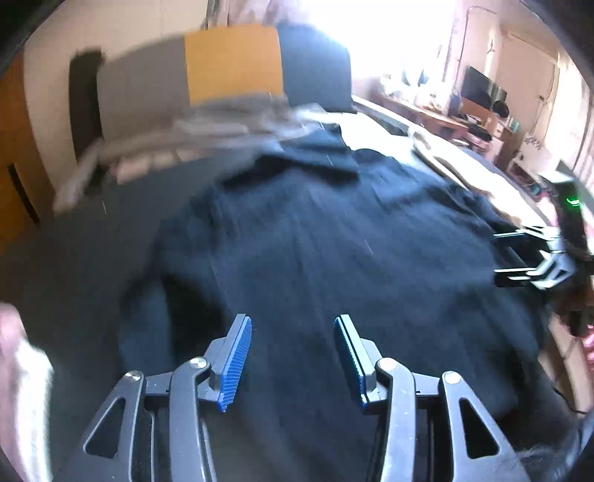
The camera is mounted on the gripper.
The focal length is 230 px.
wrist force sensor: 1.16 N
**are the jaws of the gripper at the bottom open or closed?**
they're open, with a clear gap between them.

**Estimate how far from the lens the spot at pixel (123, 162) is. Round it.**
Maybe 53 centimetres.

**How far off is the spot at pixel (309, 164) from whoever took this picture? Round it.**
33 centimetres.

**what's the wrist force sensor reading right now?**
it's reading 1.16 N.

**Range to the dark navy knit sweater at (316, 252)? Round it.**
Maybe 23 centimetres.

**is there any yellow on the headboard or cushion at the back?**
yes, a yellow section

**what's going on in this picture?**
a robot gripper is held over a dark garment spread on a bed, with another gripper off to the right and a cluttered desk by a bright window behind.

